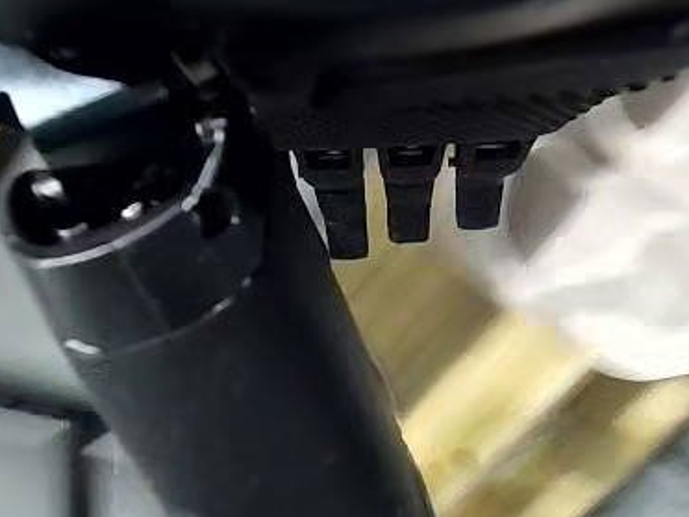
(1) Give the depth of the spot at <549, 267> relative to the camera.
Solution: 0.352 m
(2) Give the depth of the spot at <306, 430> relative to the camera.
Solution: 0.066 m
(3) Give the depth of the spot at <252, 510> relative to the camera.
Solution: 0.069 m
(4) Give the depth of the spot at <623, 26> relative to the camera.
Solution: 0.049 m
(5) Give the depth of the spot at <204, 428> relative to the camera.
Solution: 0.063 m
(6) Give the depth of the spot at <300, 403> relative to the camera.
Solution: 0.065 m
